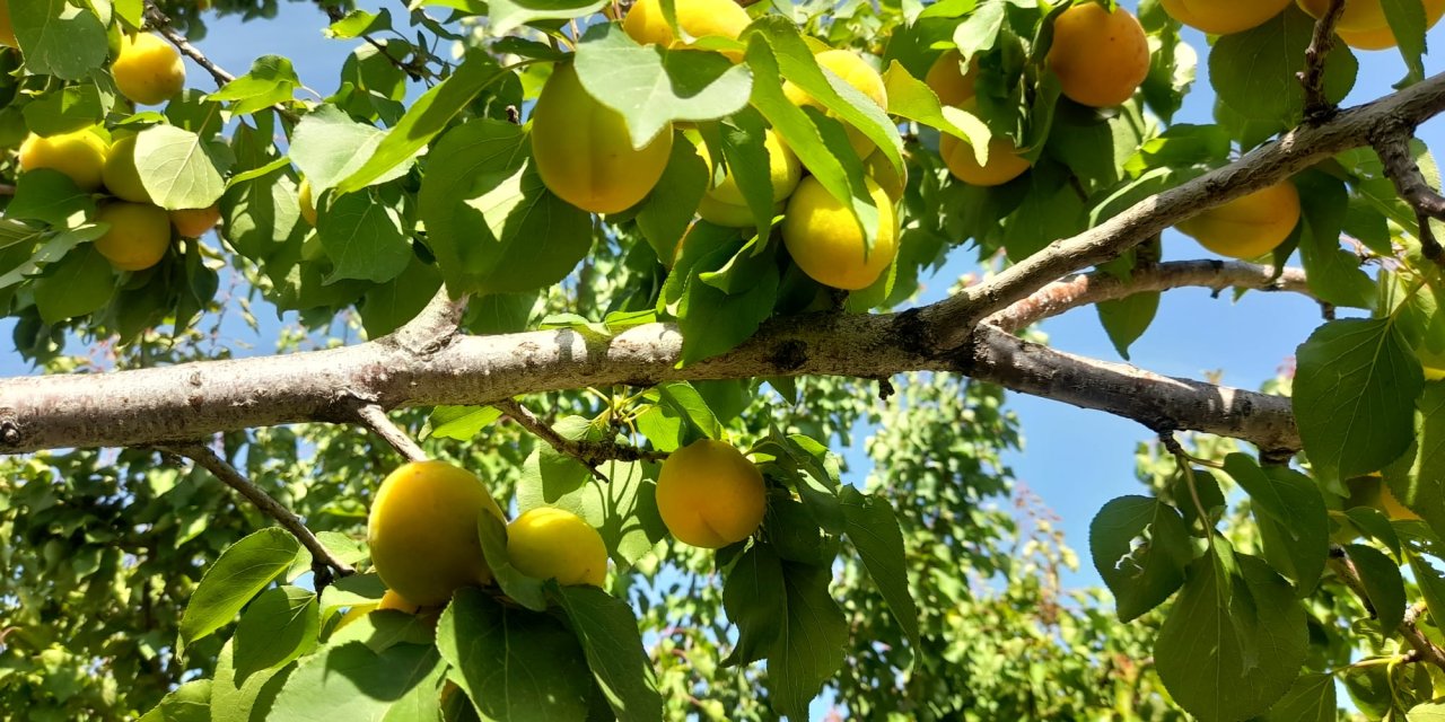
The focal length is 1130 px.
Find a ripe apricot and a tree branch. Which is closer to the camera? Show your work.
Ripe apricot: pixel (592, 149), depth ≈ 31.9 cm
Tree branch: pixel (268, 509), depth ≈ 46.4 cm
Depths: 31.9 < 46.4
Closer to the camera: ripe apricot
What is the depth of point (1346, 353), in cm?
45.3
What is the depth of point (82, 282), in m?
0.631
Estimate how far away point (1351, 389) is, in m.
0.449
